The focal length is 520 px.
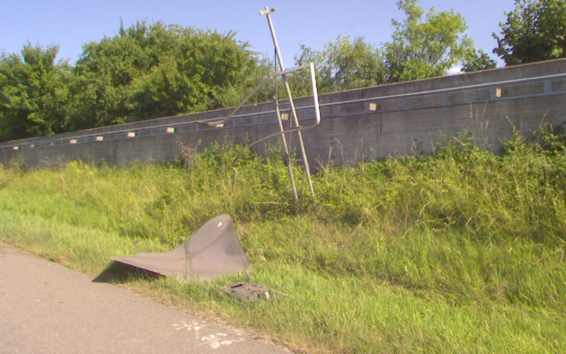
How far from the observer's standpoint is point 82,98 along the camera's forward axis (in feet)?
68.4

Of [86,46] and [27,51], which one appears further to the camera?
[27,51]

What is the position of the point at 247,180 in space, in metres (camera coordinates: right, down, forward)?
(-0.76, 0.07, 11.24)

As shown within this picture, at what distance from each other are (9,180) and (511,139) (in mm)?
23161

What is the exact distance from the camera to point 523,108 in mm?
7917

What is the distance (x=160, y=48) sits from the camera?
21.5 m

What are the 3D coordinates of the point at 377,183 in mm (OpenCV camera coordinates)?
(1632, 103, 8899)

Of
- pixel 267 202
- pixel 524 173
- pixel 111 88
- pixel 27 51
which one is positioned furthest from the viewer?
pixel 27 51

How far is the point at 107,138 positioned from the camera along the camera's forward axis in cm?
1850

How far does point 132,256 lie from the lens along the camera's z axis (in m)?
9.50

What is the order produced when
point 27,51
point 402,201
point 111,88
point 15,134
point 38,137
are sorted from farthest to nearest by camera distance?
point 15,134 → point 27,51 → point 38,137 → point 111,88 → point 402,201

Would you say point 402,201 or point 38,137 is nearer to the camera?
point 402,201

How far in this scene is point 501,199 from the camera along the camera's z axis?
683cm

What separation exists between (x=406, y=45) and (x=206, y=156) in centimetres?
607

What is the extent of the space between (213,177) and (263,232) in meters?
3.29

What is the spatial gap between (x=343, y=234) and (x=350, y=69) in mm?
4967

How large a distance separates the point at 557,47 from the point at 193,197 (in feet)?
26.4

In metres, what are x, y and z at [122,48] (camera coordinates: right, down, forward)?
(-6.39, -4.90, 20.76)

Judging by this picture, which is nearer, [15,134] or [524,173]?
[524,173]

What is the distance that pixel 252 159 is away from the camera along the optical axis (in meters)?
12.8

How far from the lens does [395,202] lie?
27.0 ft

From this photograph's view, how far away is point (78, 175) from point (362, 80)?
456 inches

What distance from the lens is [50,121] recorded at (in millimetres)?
26624
